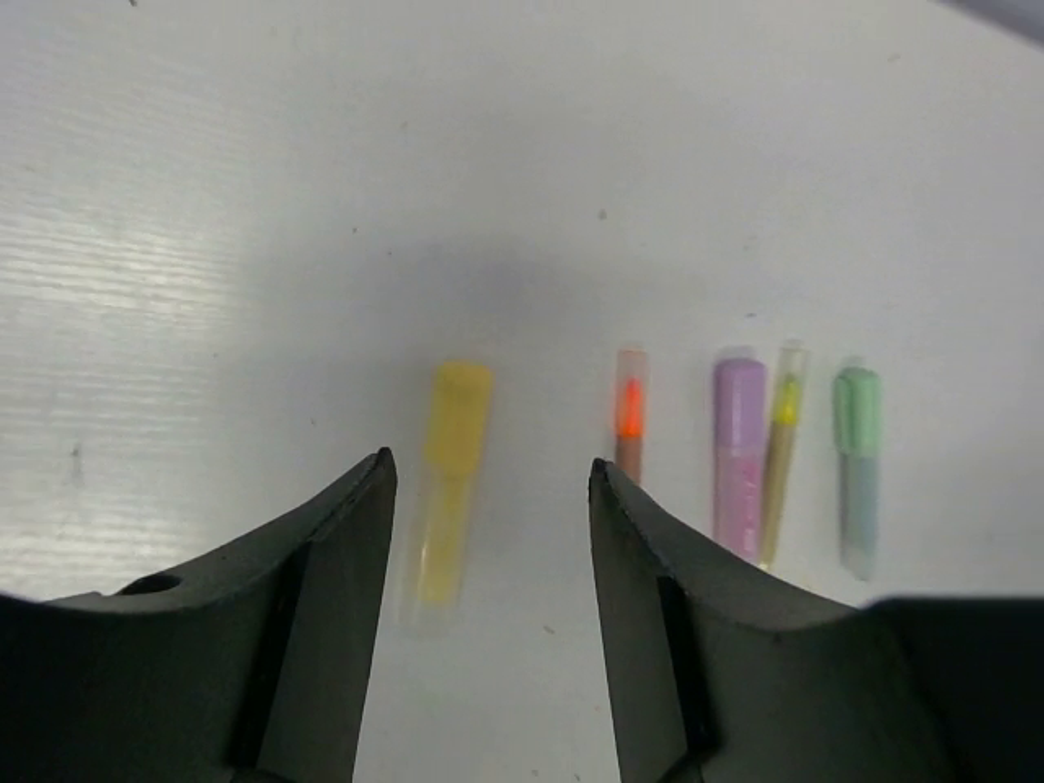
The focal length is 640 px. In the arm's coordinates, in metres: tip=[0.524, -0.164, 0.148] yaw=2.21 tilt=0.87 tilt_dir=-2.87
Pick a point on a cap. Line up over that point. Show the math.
Cap: at (738, 376)
Where the gripper would land: (389, 412)
Offset right in the image ≈ 0.162 m
Offset up in the image ≈ 0.014 m
Image right, in the arm's axes = (cos(yaw), sin(yaw)) = (cos(2.21), sin(2.21)) = (-0.597, 0.803)
Image up, in the arm's axes = (-sin(yaw), cos(yaw)) = (-0.803, -0.597)
Move = offset right · image right + offset up · image up = 0.162 · (-0.597, 0.803) + 0.014 · (-0.803, -0.597) = (-0.108, 0.122) m
New position = tip + move = (0.524, -0.164) + (-0.108, 0.122) = (0.416, -0.042) m
Distance to move = √((-0.108)² + 0.122²) = 0.163 m
Lined up before moving (within 0.02 m)? 0.163 ≥ 0.02, so no
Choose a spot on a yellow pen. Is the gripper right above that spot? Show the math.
Yellow pen: at (791, 371)
Where the gripper would land: (389, 412)
Offset right in the image ≈ 0.209 m
Offset up in the image ≈ 0.015 m
Image right, in the arm's axes = (cos(yaw), sin(yaw)) = (cos(2.21), sin(2.21)) = (-0.597, 0.803)
Image up, in the arm's axes = (-sin(yaw), cos(yaw)) = (-0.803, -0.597)
Move = offset right · image right + offset up · image up = 0.209 · (-0.597, 0.803) + 0.015 · (-0.803, -0.597) = (-0.137, 0.159) m
New position = tip + move = (0.524, -0.164) + (-0.137, 0.159) = (0.387, -0.005) m
Distance to move = √((-0.137)² + 0.159²) = 0.210 m
Lined up (within 0.02 m)? 0.210 ≥ 0.02, so no
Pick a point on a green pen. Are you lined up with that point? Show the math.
Green pen: at (857, 384)
Where the gripper would land: (389, 412)
Offset right in the image ≈ 0.242 m
Offset up in the image ≈ 0.008 m
Image right, in the arm's axes = (cos(yaw), sin(yaw)) = (cos(2.21), sin(2.21)) = (-0.597, 0.803)
Image up, in the arm's axes = (-sin(yaw), cos(yaw)) = (-0.803, -0.597)
Move = offset right · image right + offset up · image up = 0.242 · (-0.597, 0.803) + 0.008 · (-0.803, -0.597) = (-0.151, 0.190) m
New position = tip + move = (0.524, -0.164) + (-0.151, 0.190) = (0.373, 0.026) m
Distance to move = √((-0.151)² + 0.190²) = 0.243 m
Lined up (within 0.02 m)? 0.243 ≥ 0.02, so no
